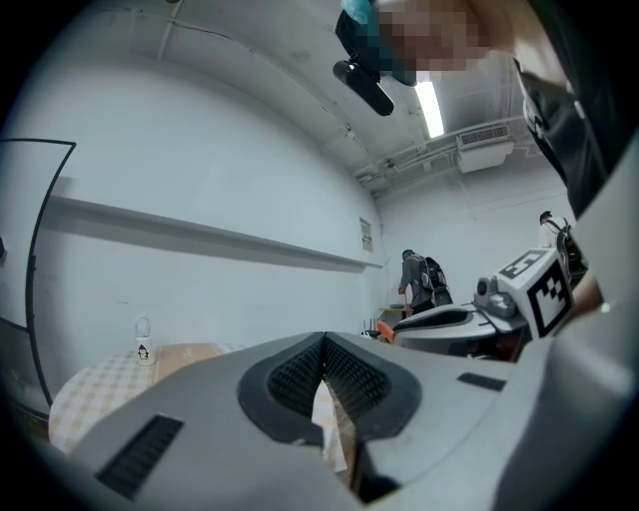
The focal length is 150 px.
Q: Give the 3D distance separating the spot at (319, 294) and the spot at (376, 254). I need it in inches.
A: I'd say 53.7 in.
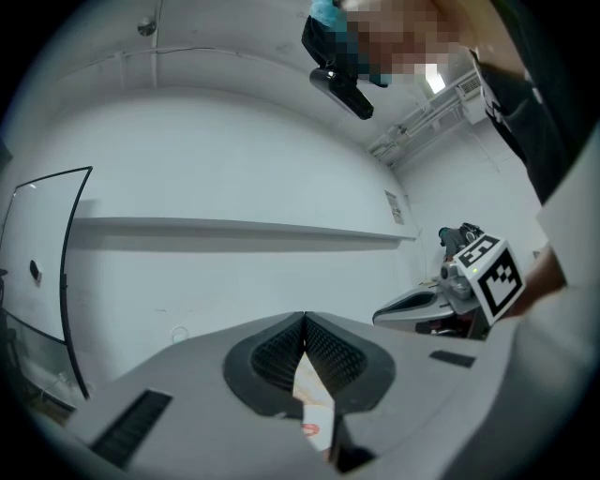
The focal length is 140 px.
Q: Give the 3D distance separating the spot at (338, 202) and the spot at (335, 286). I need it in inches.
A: I'd say 27.4 in.
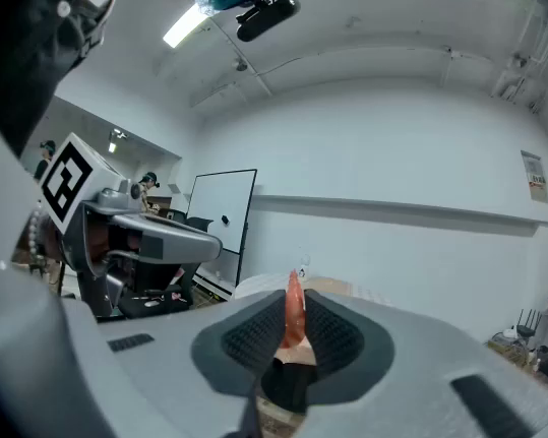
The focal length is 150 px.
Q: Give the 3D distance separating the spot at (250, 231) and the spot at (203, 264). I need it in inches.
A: I'd say 40.8 in.
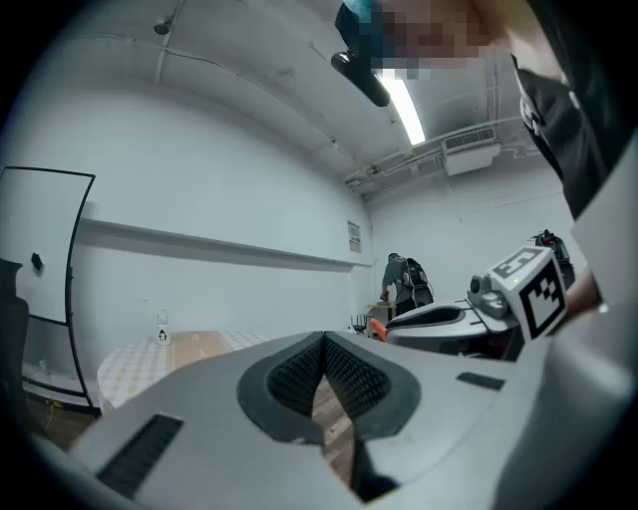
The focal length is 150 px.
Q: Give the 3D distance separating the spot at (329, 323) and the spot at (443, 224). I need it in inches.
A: I'd say 91.6 in.
